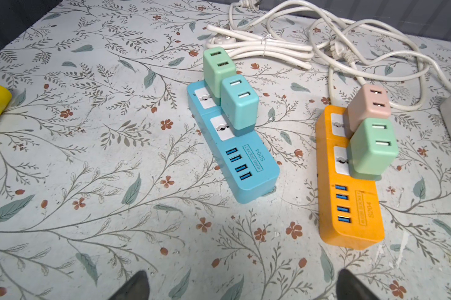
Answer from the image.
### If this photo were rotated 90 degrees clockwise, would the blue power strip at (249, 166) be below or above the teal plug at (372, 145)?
Above

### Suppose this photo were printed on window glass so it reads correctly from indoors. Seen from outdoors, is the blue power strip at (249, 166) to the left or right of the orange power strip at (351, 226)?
Right

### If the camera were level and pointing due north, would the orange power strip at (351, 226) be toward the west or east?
East

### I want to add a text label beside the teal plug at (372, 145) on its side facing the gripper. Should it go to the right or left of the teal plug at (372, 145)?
Left

